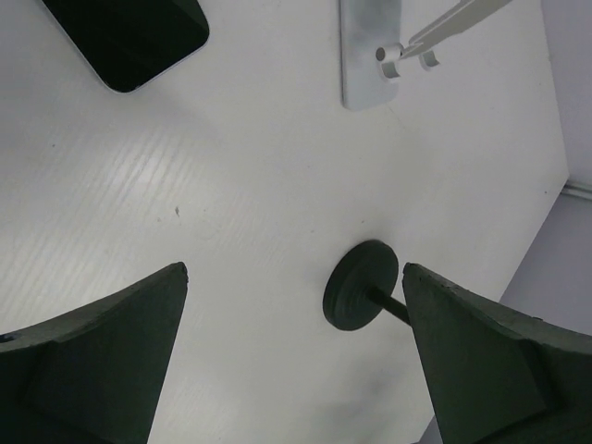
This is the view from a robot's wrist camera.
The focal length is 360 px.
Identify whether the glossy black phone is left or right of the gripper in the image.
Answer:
Looks like left.
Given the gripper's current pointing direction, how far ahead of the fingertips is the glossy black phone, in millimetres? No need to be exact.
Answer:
The glossy black phone: 113 millimeters.
